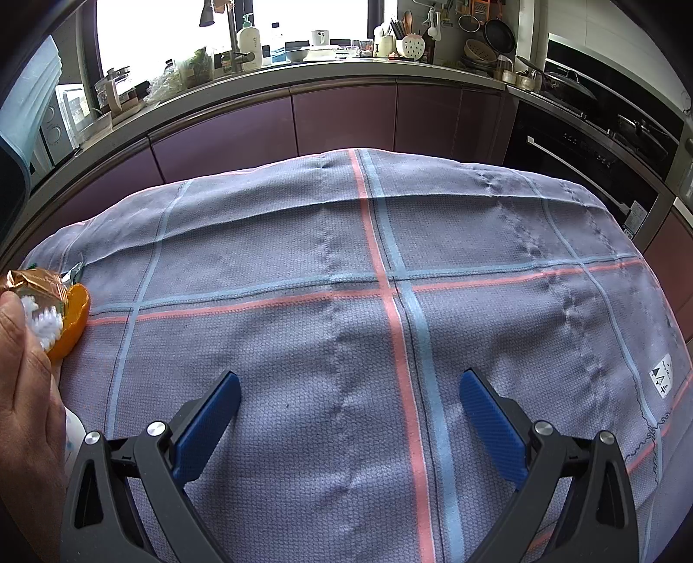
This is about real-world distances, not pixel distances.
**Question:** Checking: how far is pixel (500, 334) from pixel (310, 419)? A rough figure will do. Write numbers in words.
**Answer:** four inches

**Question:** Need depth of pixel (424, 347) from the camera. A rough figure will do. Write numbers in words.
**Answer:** five inches

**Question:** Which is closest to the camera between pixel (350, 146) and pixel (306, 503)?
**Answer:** pixel (306, 503)

